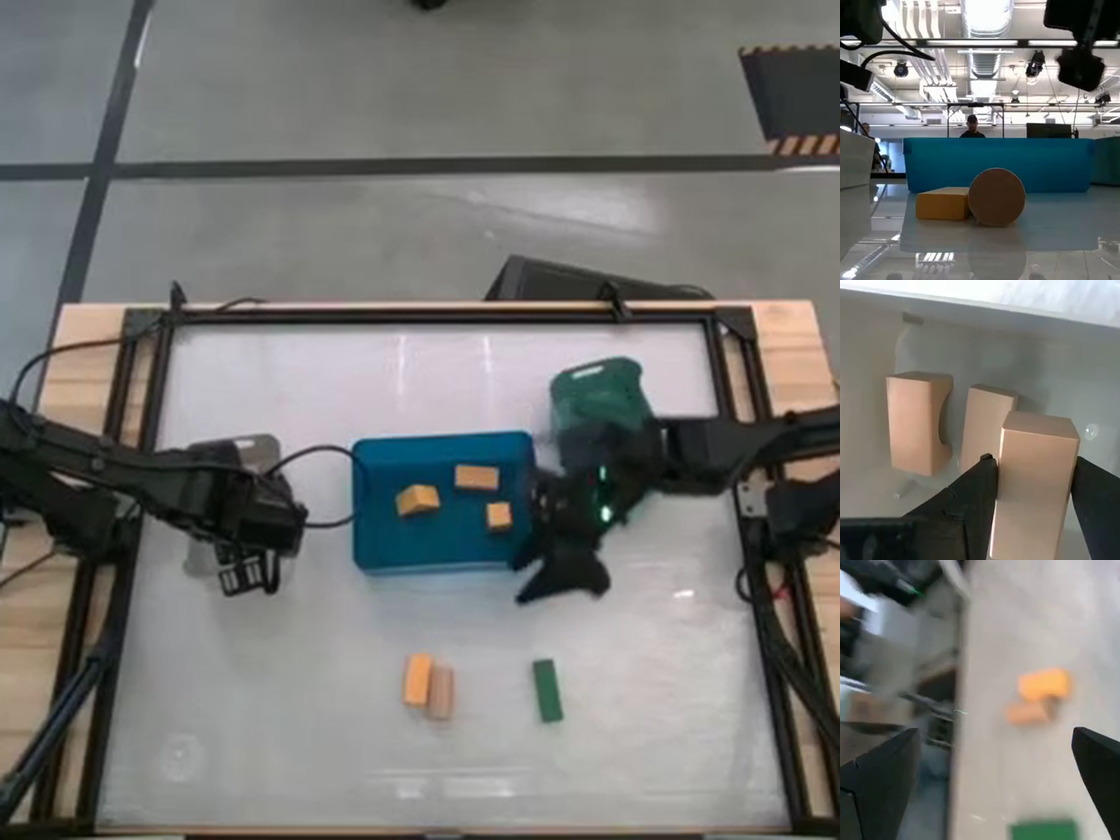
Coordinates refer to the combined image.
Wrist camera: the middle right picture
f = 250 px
Question: Current distance from fingertips to the pale tan block @ [1033, 446]? No need to be exact.
Answer: 0.02 m

